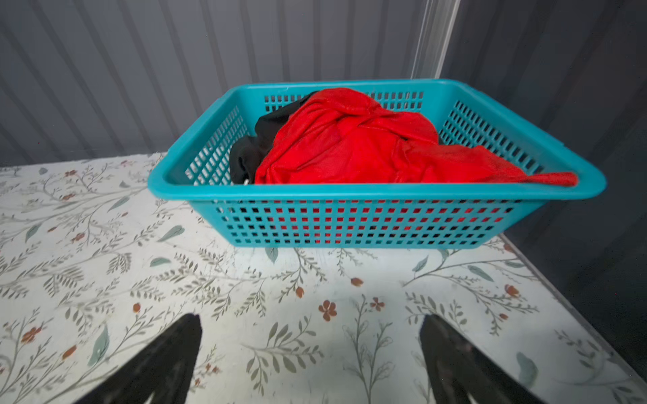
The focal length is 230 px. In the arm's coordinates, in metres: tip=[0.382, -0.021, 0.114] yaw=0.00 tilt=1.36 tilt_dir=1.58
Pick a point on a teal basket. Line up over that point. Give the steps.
Teal basket: pixel (349, 191)
Going straight down, the gripper lands at: (312, 398)
Offset right in the picture ≈ 0.028 m
Offset up in the picture ≈ 0.086 m
Picture right, in the arm's axes = (cos(yaw), sin(yaw)) = (cos(0.00), sin(0.00)) = (1.000, 0.000)
Picture up, in the arm's axes = (-sin(yaw), cos(yaw)) = (0.000, 1.000)
Move = offset right × picture right + offset up × picture up = 0.028 × (1.000, 0.000) + 0.086 × (0.000, 1.000) = (0.028, 0.086) m
Goal = tip + move = (0.382, -0.021) + (0.028, 0.086) = (0.410, 0.065) m
Length of the move = √(0.028² + 0.086²) = 0.090 m
Lined up already (within 0.02 m)? 0.090 ≥ 0.02, so no
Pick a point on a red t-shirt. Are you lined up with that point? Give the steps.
Red t-shirt: pixel (349, 146)
Going straight down, the gripper lands at: (312, 398)
Offset right in the picture ≈ 0.049 m
Offset up in the picture ≈ 0.219 m
Picture right, in the arm's axes = (cos(yaw), sin(yaw)) = (cos(0.00), sin(0.00)) = (1.000, 0.000)
Picture up, in the arm's axes = (-sin(yaw), cos(yaw)) = (0.000, 1.000)
Move = offset right × picture right + offset up × picture up = 0.049 × (1.000, 0.000) + 0.219 × (0.000, 1.000) = (0.049, 0.219) m
Goal = tip + move = (0.382, -0.021) + (0.049, 0.219) = (0.431, 0.198) m
Length of the move = √(0.049² + 0.219²) = 0.224 m
Lined up (within 0.02 m)? 0.224 ≥ 0.02, so no
